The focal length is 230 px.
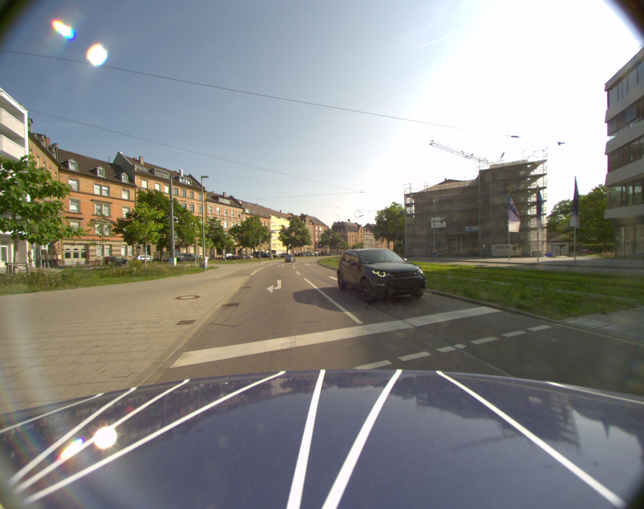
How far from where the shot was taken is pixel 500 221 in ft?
124

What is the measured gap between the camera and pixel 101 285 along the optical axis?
37.4 feet

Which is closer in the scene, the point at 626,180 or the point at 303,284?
the point at 303,284

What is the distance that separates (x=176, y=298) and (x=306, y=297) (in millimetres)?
4846

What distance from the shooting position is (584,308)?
5.50m

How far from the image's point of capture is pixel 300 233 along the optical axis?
221 ft

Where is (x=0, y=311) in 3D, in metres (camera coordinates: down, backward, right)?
(1.55, -6.45, -9.21)

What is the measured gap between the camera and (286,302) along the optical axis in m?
7.93

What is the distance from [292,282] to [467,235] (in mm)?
38230

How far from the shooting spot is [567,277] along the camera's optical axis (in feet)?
38.0

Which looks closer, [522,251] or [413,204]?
[522,251]

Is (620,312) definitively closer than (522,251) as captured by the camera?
Yes

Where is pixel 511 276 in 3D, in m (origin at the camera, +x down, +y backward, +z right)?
(1.05, -11.81, 9.86)

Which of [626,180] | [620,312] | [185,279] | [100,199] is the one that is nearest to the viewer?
[620,312]

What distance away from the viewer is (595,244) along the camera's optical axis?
47.4 m

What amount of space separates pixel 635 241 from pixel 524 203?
12.1 m

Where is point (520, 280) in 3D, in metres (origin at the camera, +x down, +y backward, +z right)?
(1.12, -10.90, 9.51)

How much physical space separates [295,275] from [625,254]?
33.3 m

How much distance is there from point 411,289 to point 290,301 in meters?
4.14

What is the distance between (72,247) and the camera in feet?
125

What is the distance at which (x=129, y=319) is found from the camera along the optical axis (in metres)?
5.82

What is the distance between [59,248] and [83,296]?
41.7m

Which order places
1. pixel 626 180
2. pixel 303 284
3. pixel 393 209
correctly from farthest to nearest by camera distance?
pixel 393 209, pixel 626 180, pixel 303 284
